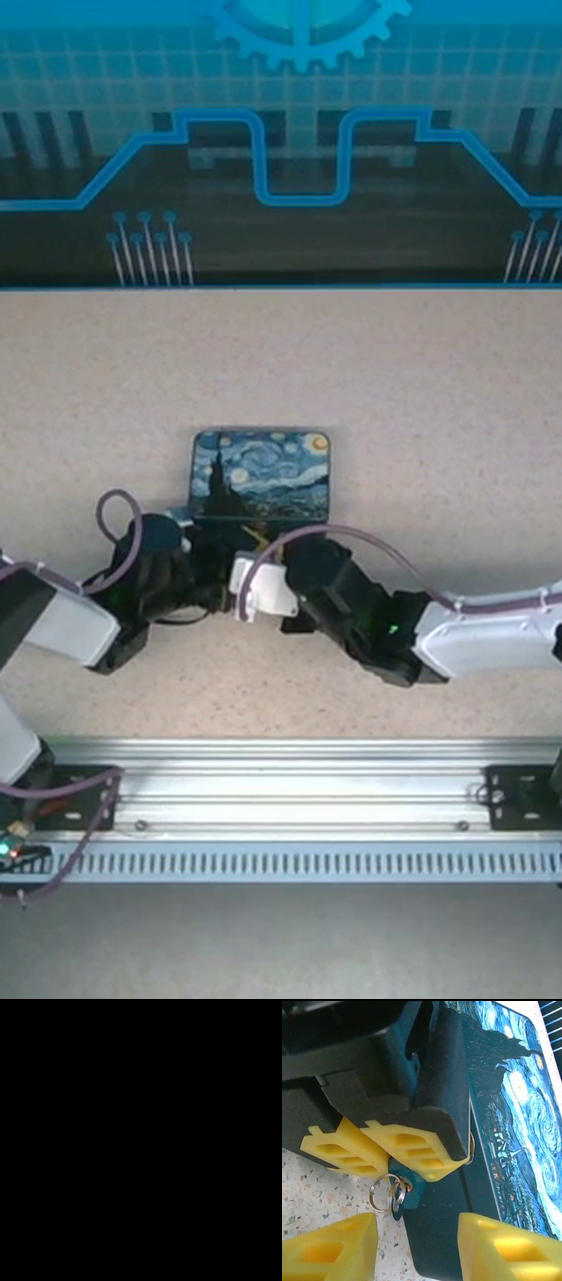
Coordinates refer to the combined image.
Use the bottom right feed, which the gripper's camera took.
I want to know the distance between the gripper fingertips and the padlock near <405, 1187>.
Answer:
Close to 18mm.
I want to know the distance between the gripper fingertips and the painted box near <521, 1131>.
Answer:
Close to 98mm.
